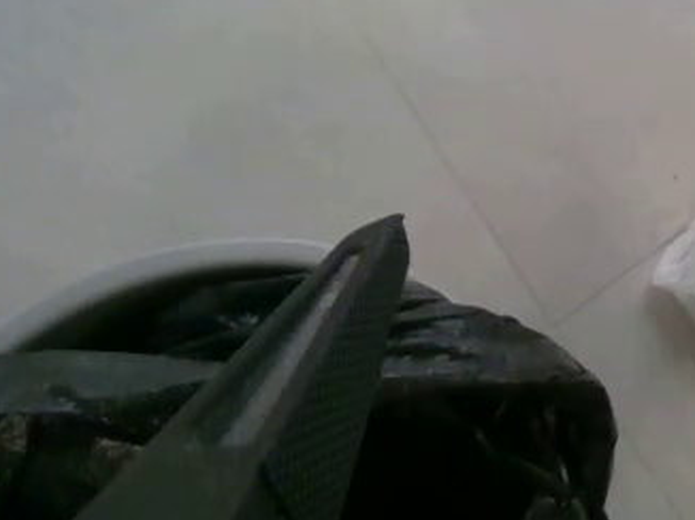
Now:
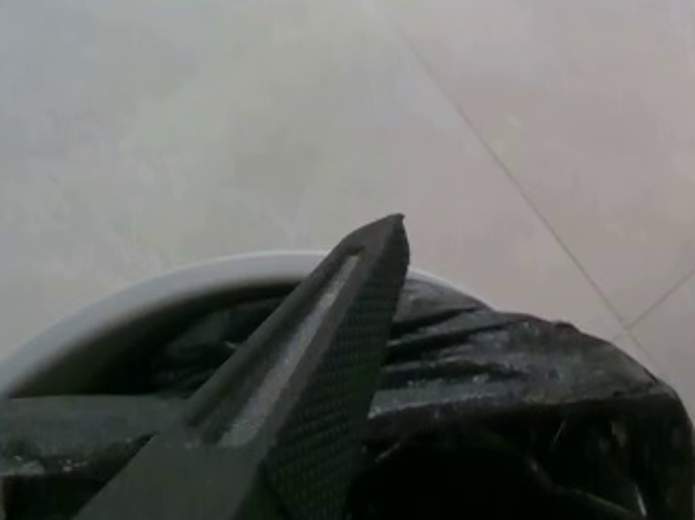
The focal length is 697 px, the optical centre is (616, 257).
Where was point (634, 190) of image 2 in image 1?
[569, 199]
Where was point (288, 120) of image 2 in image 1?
[245, 106]
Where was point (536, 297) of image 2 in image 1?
[471, 291]
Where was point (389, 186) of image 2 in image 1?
[339, 177]
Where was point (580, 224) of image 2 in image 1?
[518, 227]
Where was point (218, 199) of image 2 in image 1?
[170, 176]
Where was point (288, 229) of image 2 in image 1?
[238, 210]
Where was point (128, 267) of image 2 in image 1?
[74, 236]
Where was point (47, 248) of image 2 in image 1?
out of view
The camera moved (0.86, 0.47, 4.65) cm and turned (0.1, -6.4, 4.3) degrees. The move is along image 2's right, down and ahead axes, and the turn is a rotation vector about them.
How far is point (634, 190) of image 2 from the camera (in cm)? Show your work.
In image 1: (569, 199)
Lens distortion: small
With the camera's turn undone = (569, 199) rotated by (-0.1, 6.4, -4.3) degrees = (643, 201)
Parallax in y = 201 - 190 = 11 px
Pixels from centre = 201 - 257 = -56 px
Depth = (focal length * move down - pixels from centre * move ahead) / parallax = (697 * 0.47 - (-56) * 4.65) / 11 = (327.59 - (-260.4)) / 11 = 587.99 / 11 = 53.5 cm
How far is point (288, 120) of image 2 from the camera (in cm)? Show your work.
In image 1: (245, 106)
Lens distortion: small
With the camera's turn undone = (245, 106) rotated by (-0.1, 6.4, -4.3) degrees = (330, 139)
Parallax in x = 330 - 288 = 42 px
Pixels from centre = 330 - 616 = -286 px
Depth = (focal length * move right - pixels from centre * move ahead) / parallax = (697 * 0.86 - (-286) * 4.65) / 42 = (599.42 - (-1329.9)) / 42 = 1929.32 / 42 = 45.9 cm
